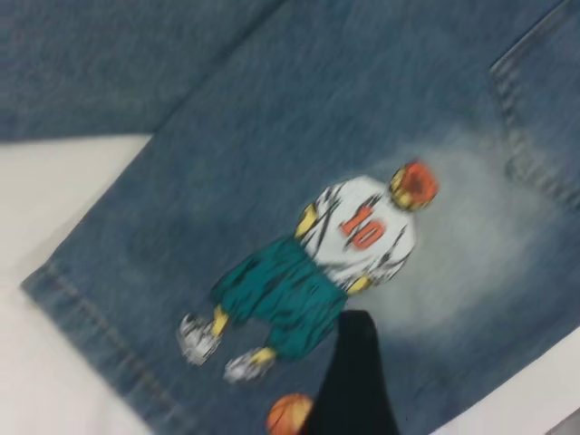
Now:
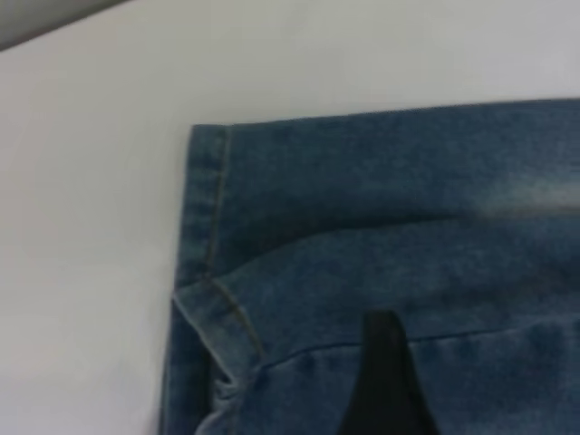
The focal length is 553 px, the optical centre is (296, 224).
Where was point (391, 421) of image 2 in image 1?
on the gripper
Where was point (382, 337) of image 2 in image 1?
on the gripper
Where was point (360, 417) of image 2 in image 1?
on the gripper
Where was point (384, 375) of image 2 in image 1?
on the gripper
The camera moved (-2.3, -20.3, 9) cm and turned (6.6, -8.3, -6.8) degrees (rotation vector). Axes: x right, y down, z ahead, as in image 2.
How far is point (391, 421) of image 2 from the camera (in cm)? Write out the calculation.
Match in image 1: it moves with the camera, so can't triangulate
Depth ≈ 8.4 cm
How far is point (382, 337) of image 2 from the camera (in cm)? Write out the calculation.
Match in image 1: it moves with the camera, so can't triangulate
Depth ≈ 11.2 cm
